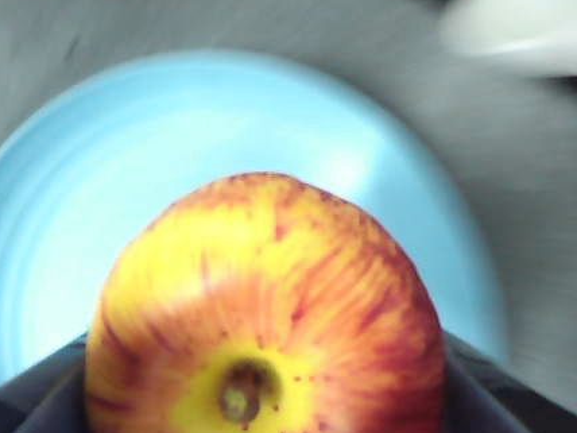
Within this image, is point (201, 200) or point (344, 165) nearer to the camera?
point (201, 200)

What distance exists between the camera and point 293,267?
0.092m

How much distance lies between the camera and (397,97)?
23.8 cm

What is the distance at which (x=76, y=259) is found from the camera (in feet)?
0.791

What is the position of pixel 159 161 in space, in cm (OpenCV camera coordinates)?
(-5.1, -2.2, 23.8)

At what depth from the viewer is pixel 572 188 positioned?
0.226m

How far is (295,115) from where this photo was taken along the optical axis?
0.229m

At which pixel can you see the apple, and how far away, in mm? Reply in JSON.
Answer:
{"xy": [267, 354], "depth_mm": 94}

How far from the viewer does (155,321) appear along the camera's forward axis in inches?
3.70

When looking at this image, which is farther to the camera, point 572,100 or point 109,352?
point 572,100

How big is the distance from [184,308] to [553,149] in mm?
181

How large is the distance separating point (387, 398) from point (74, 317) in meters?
0.177

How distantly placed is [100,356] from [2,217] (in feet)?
0.518

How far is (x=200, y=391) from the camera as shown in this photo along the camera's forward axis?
9.5cm

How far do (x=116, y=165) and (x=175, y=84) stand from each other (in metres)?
0.040

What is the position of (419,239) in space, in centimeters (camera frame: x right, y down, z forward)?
(4.7, 0.8, 22.0)

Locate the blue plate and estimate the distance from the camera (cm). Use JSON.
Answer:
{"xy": [27, 252], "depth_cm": 23.9}

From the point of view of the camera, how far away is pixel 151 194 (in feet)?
0.783

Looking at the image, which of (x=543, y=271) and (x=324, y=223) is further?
(x=543, y=271)
